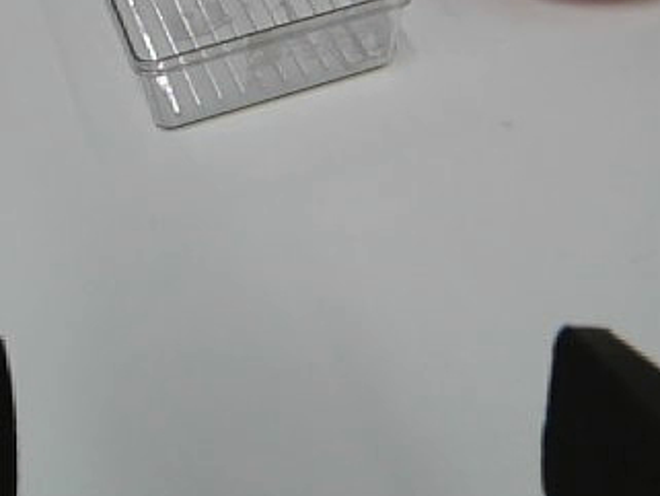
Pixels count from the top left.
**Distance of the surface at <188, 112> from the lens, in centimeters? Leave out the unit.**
46.6

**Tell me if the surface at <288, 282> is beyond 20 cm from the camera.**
Yes.

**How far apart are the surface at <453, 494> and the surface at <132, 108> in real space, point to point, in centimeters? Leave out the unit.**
22.9

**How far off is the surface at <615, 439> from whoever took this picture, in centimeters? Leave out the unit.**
10.4

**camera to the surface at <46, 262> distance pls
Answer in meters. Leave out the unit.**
0.426

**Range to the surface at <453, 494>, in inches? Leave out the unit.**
14.7

